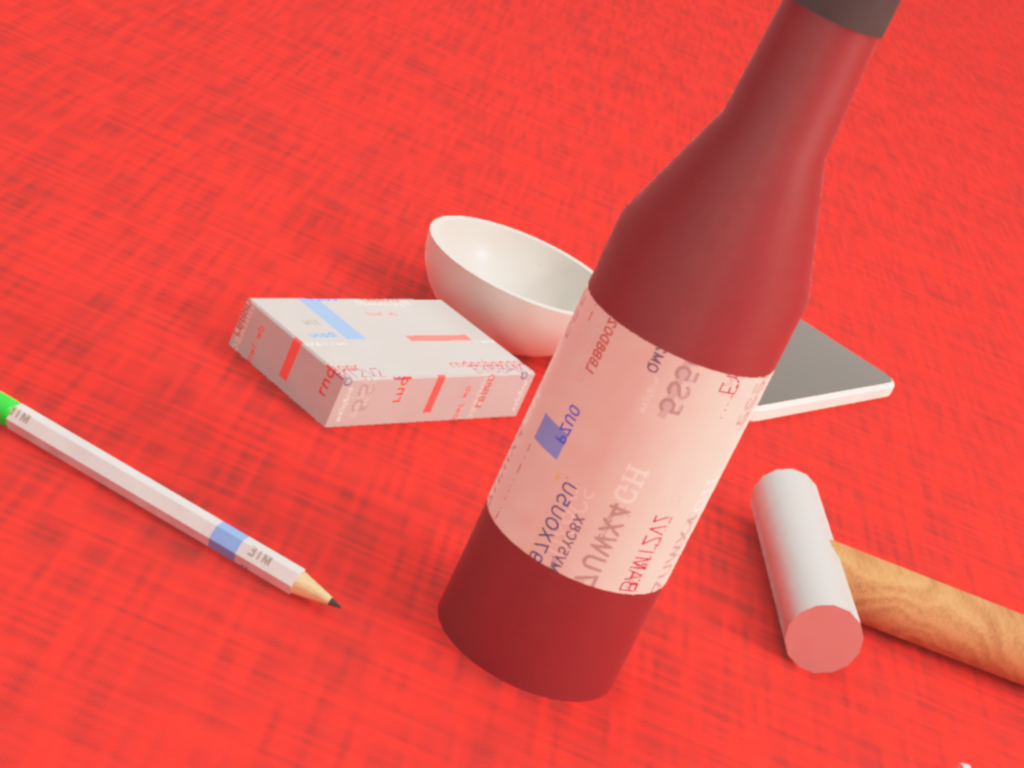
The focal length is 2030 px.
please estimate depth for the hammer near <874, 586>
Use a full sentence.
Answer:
In this image, the depth of the hammer near <874, 586> is roughly 73.5 cm.
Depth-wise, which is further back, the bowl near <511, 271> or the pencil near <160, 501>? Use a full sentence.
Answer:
Of the two, the bowl near <511, 271> and the pencil near <160, 501>, the farther is the bowl.
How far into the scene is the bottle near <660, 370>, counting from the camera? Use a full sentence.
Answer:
From the viewpoint of this photo, the bottle near <660, 370> is 56.6 cm away.
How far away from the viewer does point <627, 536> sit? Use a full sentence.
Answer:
Point <627, 536> has a depth from the camera of 58.5 cm.
